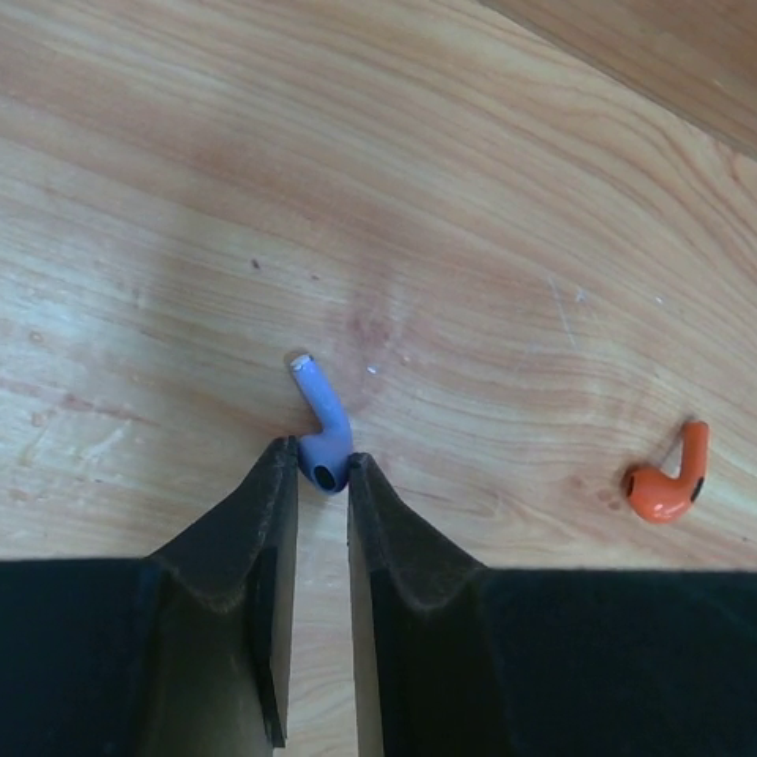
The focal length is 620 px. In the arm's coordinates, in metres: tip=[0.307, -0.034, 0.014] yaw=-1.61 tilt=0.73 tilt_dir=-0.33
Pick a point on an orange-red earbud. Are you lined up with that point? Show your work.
Orange-red earbud: pixel (660, 497)
Going straight down, the gripper lands at: (322, 460)
Error right in the picture: about 0.097 m
Error up in the picture: about -0.015 m
Picture right, in the arm's axes = (cos(yaw), sin(yaw)) = (cos(-1.61), sin(-1.61)) = (-0.039, -0.999)
Picture up, in the arm's axes = (-sin(yaw), cos(yaw)) = (0.999, -0.039)
Move = error right * picture right + error up * picture up = 0.097 * (-0.039, -0.999) + (-0.015) * (0.999, -0.039) = (-0.019, -0.096) m
Target = tip + move = (0.307, -0.034) + (-0.019, -0.096) = (0.288, -0.130) m
Length of the move = sqrt((-0.019)^2 + (-0.096)^2) = 0.098 m
Lined up (within 0.02 m)? 0.098 >= 0.02, so no
